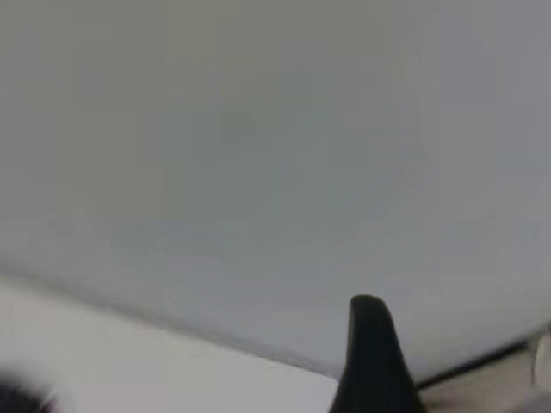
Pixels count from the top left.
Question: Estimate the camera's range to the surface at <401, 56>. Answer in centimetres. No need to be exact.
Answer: About 41 cm

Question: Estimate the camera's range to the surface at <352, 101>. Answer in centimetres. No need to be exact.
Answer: About 44 cm

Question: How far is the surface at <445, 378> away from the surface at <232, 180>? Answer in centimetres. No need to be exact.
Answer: About 93 cm

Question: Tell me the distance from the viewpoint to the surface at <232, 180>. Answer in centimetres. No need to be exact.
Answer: About 49 cm

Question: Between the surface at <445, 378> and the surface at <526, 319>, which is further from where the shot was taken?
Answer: The surface at <445, 378>

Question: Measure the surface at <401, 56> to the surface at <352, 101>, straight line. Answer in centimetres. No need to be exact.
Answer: About 5 cm

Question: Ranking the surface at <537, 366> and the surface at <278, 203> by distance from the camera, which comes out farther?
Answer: The surface at <537, 366>

